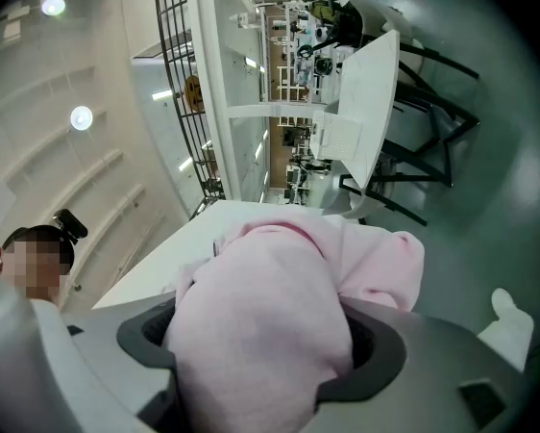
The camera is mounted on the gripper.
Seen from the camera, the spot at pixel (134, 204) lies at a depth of 3.64 m.
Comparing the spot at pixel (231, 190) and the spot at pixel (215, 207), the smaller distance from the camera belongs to the spot at pixel (215, 207).
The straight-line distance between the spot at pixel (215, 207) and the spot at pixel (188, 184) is 5.67 m.
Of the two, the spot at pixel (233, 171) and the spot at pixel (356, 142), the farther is the spot at pixel (233, 171).
